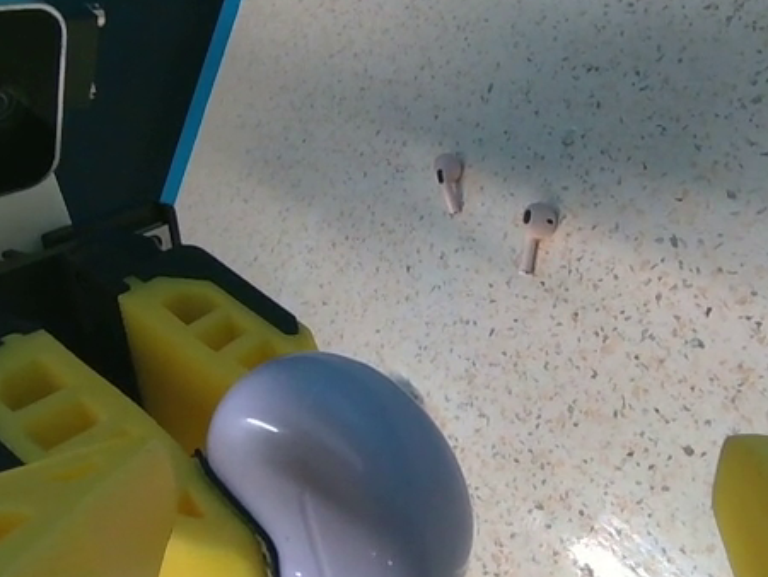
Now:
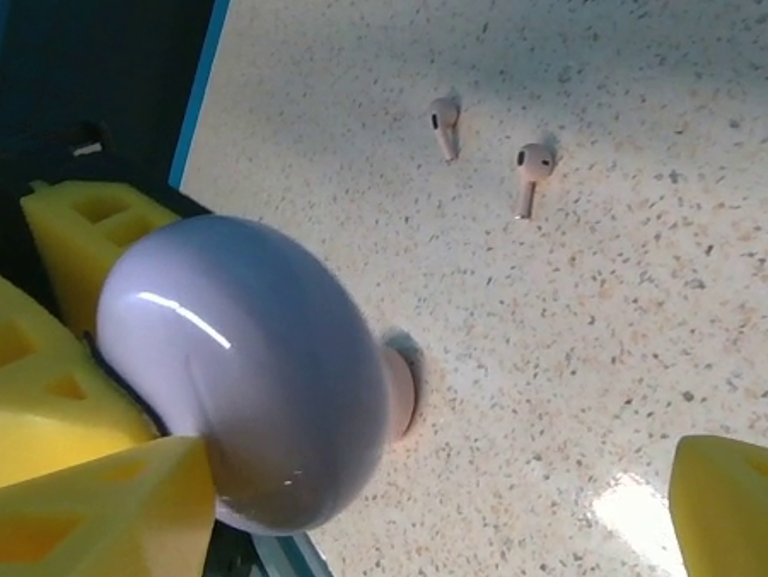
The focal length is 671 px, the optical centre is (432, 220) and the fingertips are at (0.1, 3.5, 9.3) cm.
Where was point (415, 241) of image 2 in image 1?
[416, 290]
